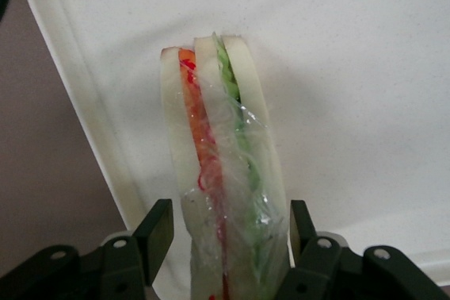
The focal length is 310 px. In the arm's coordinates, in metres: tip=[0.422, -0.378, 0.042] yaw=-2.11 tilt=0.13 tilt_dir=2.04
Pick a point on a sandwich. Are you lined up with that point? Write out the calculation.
Sandwich: pixel (222, 181)
Going straight down, the gripper lands at: (232, 212)
Error right in the picture: about -0.002 m
Error up in the picture: about 0.027 m
Picture right, in the arm's axes = (cos(yaw), sin(yaw)) = (cos(-2.11), sin(-2.11)) = (-0.513, -0.858)
Picture up, in the arm's axes = (-sin(yaw), cos(yaw)) = (0.858, -0.513)
Move = error right * picture right + error up * picture up = -0.002 * (-0.513, -0.858) + 0.027 * (0.858, -0.513) = (0.024, -0.012) m
Goal = tip + move = (0.422, -0.378) + (0.024, -0.012) = (0.446, -0.390) m
Length of the move = sqrt(0.024^2 + (-0.012)^2) = 0.027 m
Lined up (within 0.02 m)? 0.027 >= 0.02, so no
